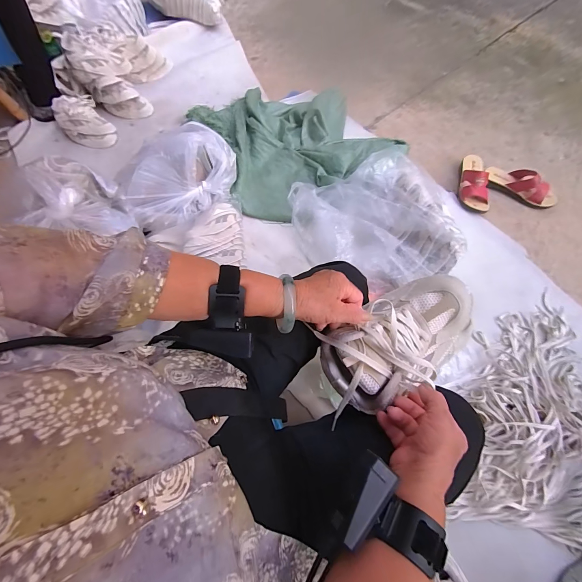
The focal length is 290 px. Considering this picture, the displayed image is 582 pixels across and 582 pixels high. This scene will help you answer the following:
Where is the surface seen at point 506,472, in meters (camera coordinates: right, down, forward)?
(0.463, 0.390, 0.631)

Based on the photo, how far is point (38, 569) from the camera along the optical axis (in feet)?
0.412

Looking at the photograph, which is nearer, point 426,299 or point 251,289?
point 251,289

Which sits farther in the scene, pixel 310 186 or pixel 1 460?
pixel 310 186

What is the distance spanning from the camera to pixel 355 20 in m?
1.518

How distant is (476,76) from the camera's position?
4.096 ft

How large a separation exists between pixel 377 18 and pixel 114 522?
209.4 centimetres

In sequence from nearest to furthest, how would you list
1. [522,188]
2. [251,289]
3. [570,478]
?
[251,289] < [570,478] < [522,188]

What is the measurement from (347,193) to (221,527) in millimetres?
809

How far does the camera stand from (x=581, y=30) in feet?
4.572

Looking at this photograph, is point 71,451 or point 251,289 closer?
point 71,451

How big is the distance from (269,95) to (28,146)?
1.002 m

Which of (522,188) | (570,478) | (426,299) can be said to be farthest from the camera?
(522,188)

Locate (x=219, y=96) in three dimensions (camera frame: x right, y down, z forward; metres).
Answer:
(-0.305, -0.829, 1.252)

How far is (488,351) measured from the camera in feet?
2.574

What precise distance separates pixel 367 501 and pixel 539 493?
25.86 inches

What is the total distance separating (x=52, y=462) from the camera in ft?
0.469

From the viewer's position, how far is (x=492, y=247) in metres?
0.907

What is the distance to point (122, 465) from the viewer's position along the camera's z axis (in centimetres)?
16.6

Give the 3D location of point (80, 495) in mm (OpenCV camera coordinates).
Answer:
(-105, 102, 147)

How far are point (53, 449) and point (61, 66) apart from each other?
64.80 inches

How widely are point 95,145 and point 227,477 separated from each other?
1.393m

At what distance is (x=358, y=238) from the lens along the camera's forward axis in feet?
2.473
